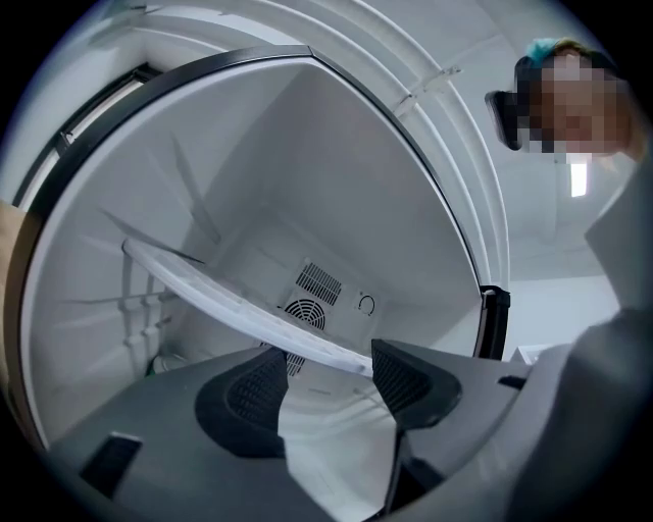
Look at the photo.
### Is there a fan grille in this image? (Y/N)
Y

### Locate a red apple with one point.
I can't answer that: there isn't a red apple in the photo.

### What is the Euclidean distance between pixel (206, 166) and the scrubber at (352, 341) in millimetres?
I don't see any scrubber in this image.

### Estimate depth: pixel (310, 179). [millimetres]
150 mm

